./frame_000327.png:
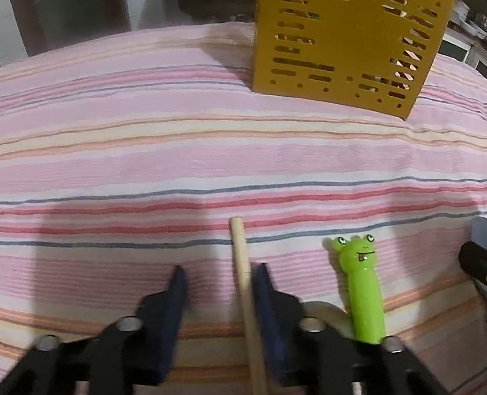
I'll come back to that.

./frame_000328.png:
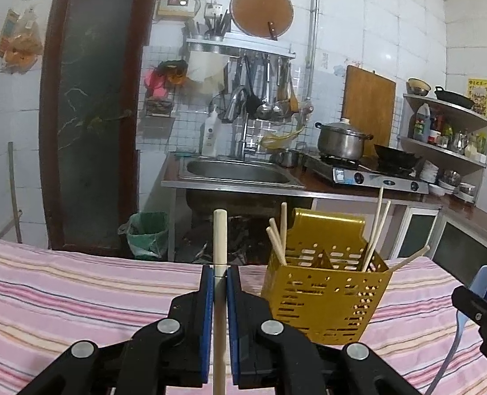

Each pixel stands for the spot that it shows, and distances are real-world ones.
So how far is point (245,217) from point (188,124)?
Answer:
64.5 centimetres
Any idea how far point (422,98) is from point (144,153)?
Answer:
188.6 centimetres
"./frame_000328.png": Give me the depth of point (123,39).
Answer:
124.6 centimetres
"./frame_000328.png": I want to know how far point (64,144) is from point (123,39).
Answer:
70.8 centimetres
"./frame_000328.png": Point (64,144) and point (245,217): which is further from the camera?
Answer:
point (64,144)
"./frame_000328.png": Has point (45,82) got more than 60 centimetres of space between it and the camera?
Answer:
yes
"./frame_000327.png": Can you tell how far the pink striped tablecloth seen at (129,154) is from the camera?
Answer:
16.1 centimetres
